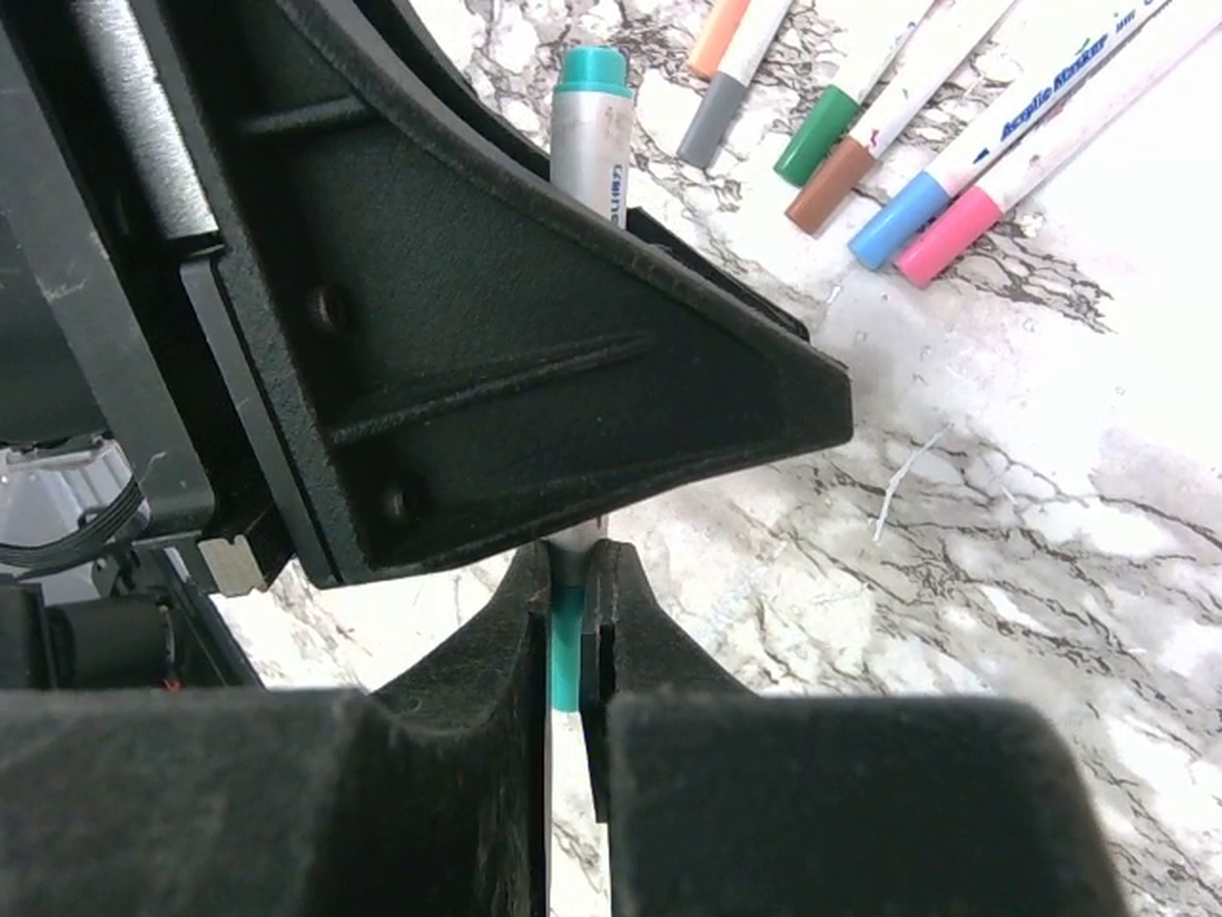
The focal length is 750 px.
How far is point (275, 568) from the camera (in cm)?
10.6
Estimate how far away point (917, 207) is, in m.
0.224
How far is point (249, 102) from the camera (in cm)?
8.9
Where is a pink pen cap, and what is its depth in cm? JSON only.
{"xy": [974, 214], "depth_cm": 21.5}
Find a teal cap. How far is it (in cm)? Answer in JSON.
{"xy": [592, 67], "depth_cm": 11.6}
